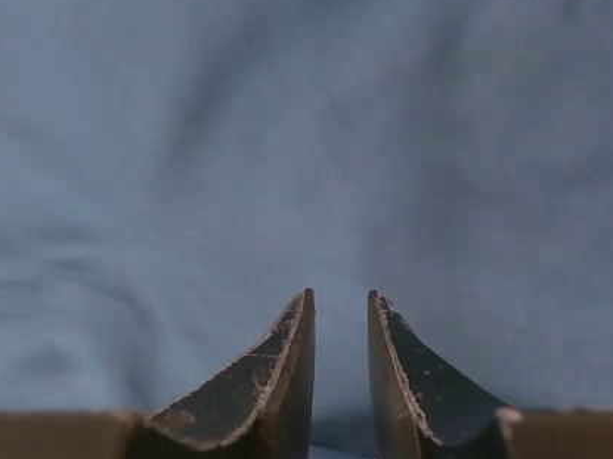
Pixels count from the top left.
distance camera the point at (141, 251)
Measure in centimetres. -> 19.9 cm from the camera.
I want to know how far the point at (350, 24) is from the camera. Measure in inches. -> The depth is 6.7 in.
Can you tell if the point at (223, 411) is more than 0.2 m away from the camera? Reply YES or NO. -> NO
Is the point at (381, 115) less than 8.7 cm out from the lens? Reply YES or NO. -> NO
